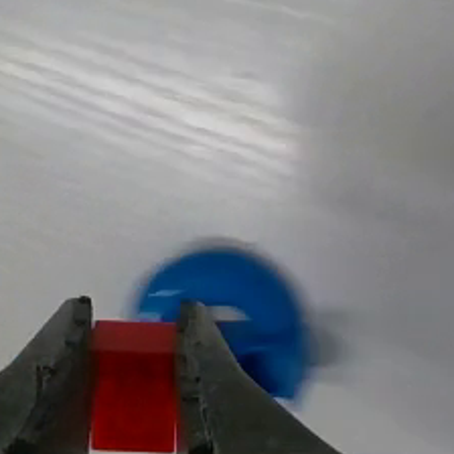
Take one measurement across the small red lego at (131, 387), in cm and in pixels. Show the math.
Actual size ~ 1.0 cm
Opposite edges: (94, 387), (177, 387)
Apparent size = 177 - 94 = 83 px
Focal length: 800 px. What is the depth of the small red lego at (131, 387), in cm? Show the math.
Distance = focal length * actual size / apparent size = 800 * 1.0 / 83 = 9.6 cm
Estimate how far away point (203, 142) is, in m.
0.197
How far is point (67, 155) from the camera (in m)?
0.215
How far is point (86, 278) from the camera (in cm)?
23.0
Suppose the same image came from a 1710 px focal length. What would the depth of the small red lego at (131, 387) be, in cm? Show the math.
Distance = focal length * actual size / apparent size = 1710 * 1.0 / 83 = 20.6 cm
